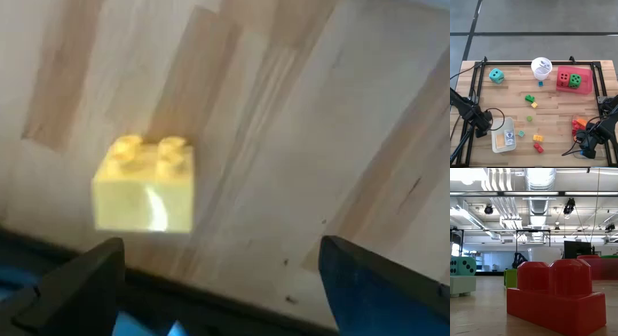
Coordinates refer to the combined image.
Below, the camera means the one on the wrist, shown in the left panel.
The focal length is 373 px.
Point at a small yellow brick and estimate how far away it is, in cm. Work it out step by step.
Location: (144, 184)
Opposite edges: (91, 182), (193, 184)
Size in the image = √((193 − 91)² + (184 − 182)²) = 102 px
True size ≈ 3.3 cm
Distance from the camera = focal length × true size / size in the image = 373 × 3.3 / 102 = 12.1 cm
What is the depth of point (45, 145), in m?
0.15
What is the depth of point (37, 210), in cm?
16.0
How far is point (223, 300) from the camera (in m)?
0.18
